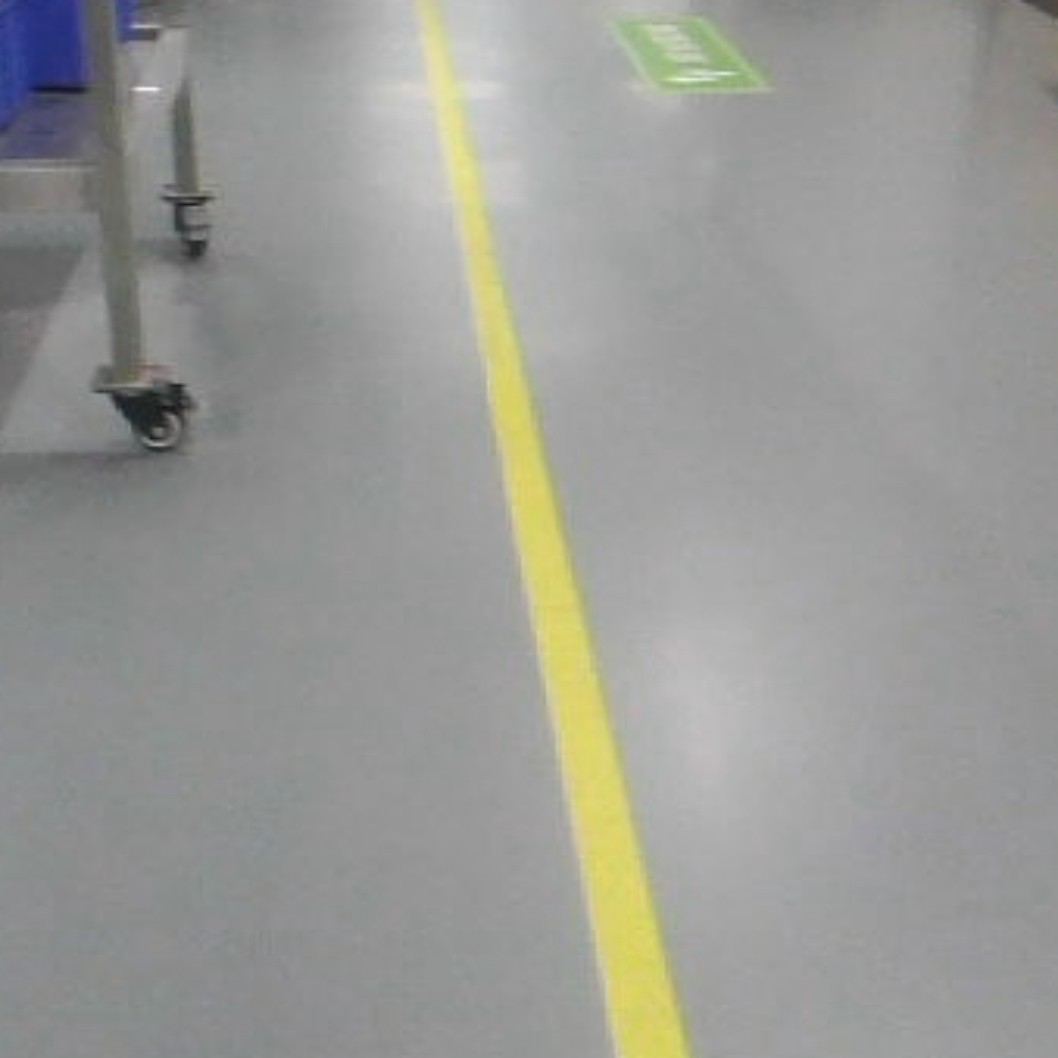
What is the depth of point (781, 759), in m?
1.448
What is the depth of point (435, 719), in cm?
151.7
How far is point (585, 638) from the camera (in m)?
1.633
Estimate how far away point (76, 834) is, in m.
1.374
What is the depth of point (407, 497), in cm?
194.6
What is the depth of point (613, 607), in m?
1.684
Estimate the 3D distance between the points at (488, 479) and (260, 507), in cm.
29.7
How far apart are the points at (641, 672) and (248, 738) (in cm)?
41.8
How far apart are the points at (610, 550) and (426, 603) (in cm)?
23.4
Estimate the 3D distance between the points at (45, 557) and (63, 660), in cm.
20.6
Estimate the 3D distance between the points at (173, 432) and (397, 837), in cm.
78.3
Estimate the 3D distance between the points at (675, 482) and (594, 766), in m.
0.536
